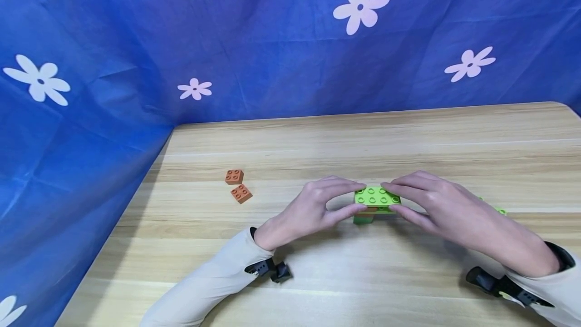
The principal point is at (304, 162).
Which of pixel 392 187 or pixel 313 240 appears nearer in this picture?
pixel 392 187

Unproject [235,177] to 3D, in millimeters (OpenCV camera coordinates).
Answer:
(-149, 36, 465)

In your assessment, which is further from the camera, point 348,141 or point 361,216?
point 348,141

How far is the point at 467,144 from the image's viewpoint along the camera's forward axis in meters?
0.47

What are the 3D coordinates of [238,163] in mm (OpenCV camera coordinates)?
(-158, 2, 512)

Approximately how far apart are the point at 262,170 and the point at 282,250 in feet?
0.65

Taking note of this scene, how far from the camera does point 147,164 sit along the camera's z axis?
523 mm

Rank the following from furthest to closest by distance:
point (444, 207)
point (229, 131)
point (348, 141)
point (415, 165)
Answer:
point (229, 131) > point (348, 141) > point (415, 165) > point (444, 207)

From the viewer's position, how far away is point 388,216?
1.294 ft

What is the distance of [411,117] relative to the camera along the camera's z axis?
54.0 cm

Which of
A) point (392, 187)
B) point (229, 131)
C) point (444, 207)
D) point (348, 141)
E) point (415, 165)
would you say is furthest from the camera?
point (229, 131)

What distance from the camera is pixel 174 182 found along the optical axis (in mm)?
497

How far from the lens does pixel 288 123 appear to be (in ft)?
1.88

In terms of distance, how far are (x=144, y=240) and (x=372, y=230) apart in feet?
1.44

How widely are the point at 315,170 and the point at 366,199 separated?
0.18 metres

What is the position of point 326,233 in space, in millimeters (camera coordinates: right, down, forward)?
(41, 142, 389)

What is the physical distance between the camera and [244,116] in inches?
23.37

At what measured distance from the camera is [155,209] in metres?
0.46

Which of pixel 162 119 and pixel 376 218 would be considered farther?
pixel 162 119

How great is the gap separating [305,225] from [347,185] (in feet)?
0.28

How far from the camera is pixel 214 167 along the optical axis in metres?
0.51

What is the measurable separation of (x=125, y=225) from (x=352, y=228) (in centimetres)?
46.7

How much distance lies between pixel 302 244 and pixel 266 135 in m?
0.31
